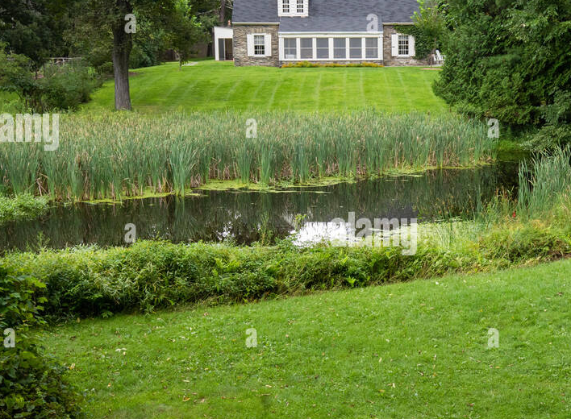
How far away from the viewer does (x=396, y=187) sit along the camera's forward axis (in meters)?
22.4

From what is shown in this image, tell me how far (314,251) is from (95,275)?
346 cm

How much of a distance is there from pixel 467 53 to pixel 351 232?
61.3ft

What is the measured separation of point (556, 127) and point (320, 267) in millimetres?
17273

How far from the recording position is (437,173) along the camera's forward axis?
967 inches

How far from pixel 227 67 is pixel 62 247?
3517 cm

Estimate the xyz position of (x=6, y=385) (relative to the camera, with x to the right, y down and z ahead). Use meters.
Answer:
(-2.06, 1.31, 6.28)

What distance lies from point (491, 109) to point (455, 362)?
75.2 ft

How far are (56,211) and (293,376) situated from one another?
12474 millimetres

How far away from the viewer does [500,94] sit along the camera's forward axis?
101 feet

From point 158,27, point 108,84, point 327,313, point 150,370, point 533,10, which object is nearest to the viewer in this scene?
point 150,370

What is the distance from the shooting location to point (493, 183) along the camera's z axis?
22953 millimetres

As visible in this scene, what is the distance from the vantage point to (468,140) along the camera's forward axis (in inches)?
1018

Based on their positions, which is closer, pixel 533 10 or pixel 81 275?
pixel 81 275

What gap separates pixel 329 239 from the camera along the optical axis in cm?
1545

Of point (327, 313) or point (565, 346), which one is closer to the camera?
point (565, 346)

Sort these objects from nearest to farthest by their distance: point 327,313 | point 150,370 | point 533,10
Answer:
1. point 150,370
2. point 327,313
3. point 533,10

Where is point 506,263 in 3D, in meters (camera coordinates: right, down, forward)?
(3.68, 0.89, 13.43)

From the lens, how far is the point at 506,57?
101 ft

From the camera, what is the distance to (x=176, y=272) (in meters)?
12.2

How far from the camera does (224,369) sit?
29.8 ft

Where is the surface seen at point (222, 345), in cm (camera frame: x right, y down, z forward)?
(-74, 161, 980)

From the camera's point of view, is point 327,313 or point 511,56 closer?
point 327,313
